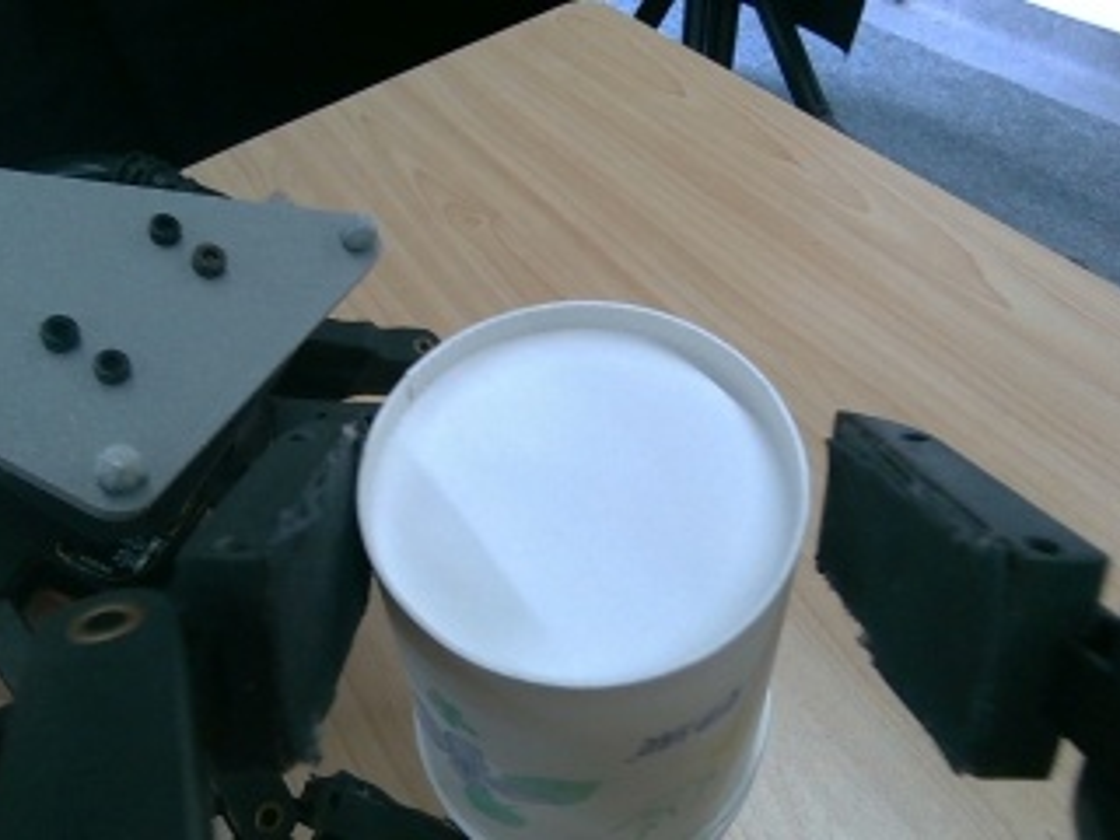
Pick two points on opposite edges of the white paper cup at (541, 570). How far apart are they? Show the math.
Real size ≈ 4.4 cm
Opposite edges: (376, 570), (792, 570)
Size in pixels = 792 - 376 = 416 px
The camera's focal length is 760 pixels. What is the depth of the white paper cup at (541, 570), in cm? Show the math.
Depth = focal length · real size / size in pixels = 760 · 4.4 / 416 = 8.0 cm
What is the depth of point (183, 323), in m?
0.111
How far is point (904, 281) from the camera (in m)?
0.357
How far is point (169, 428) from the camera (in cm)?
10.6
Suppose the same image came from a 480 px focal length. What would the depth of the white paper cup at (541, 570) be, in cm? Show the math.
Depth = focal length · real size / size in pixels = 480 · 4.4 / 416 = 5.1 cm
